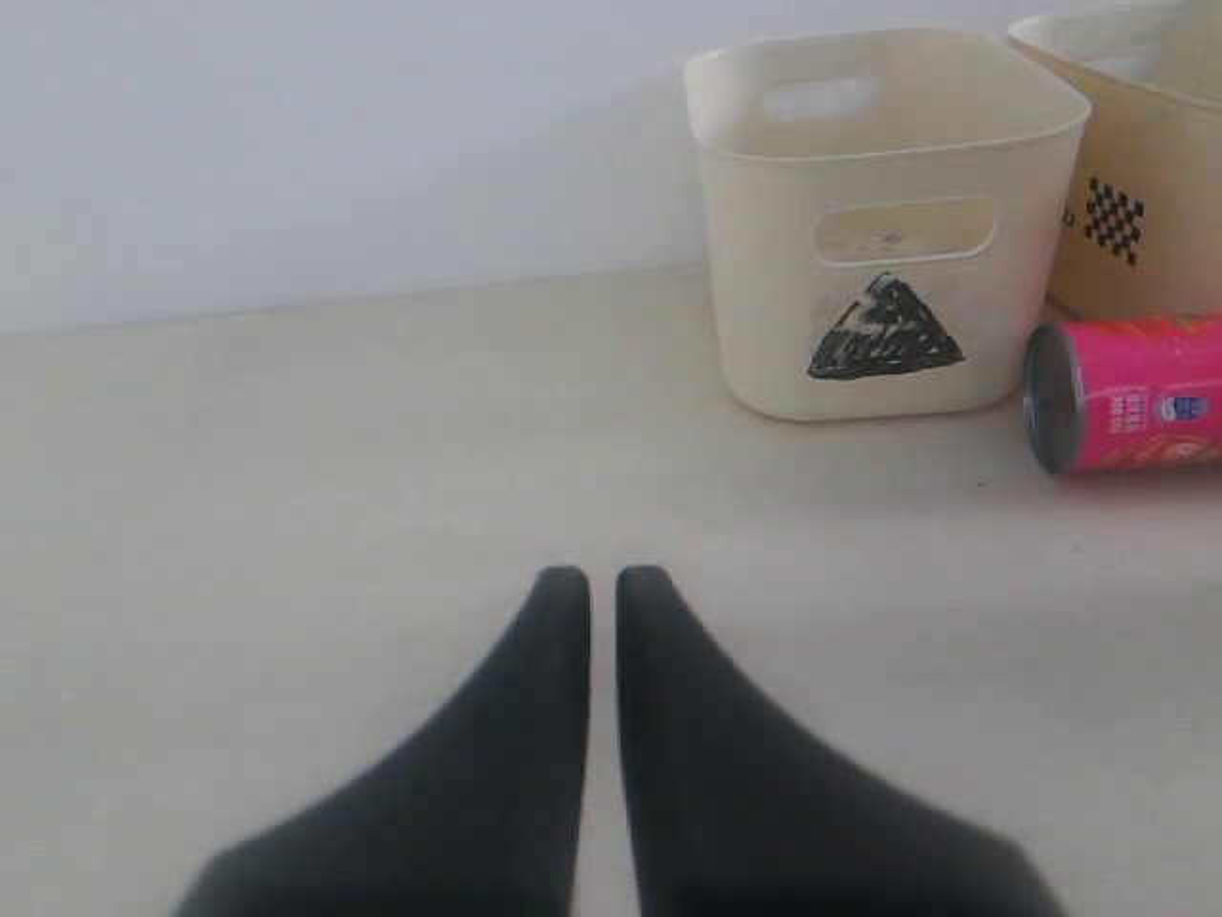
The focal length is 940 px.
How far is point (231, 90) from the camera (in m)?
0.592
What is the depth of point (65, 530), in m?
0.464
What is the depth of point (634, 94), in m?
0.607
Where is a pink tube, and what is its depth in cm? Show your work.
Pixel: (1127, 396)
Edge pixels: (1120, 322), (1129, 468)
Size in pixels = √((1129 − 1120)² + (468 − 322)²) = 146 px
True size ≈ 6.0 cm
Depth = focal length × true size ÷ size in pixels = 940 × 6.0 ÷ 146 = 38.6 cm
